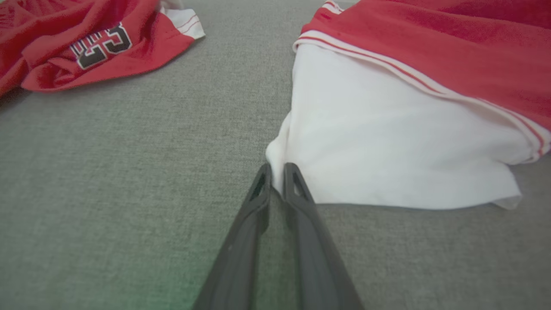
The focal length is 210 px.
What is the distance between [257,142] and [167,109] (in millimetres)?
62

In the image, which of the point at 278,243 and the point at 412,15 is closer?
the point at 278,243

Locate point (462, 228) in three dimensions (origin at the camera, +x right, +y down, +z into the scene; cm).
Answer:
(8.4, 2.9, 9.1)

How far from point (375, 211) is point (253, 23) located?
19.9cm

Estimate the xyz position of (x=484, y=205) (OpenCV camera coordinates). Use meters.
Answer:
(0.103, 0.020, 0.098)

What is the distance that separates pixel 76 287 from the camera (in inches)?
3.12

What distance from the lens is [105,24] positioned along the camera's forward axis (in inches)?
6.20

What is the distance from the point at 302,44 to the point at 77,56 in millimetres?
166

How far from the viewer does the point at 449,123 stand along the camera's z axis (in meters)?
0.120

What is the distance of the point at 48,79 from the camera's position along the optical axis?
13.1 centimetres

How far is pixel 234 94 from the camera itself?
13.4 cm

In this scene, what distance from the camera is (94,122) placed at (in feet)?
0.397

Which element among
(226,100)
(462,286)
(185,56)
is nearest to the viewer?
(462,286)

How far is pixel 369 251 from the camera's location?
87mm

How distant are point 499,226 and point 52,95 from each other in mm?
273

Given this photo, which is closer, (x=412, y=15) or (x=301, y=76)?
(x=301, y=76)

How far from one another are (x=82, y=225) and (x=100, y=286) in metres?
0.030

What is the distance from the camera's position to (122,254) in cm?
8.5

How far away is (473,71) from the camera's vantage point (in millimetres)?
137

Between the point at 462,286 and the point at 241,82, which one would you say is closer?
the point at 462,286

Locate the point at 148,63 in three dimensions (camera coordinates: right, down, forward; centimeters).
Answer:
(-9.3, -7.3, 14.5)

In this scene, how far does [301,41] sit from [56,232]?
0.618ft

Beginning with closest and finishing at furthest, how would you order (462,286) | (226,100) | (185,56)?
(462,286) → (226,100) → (185,56)
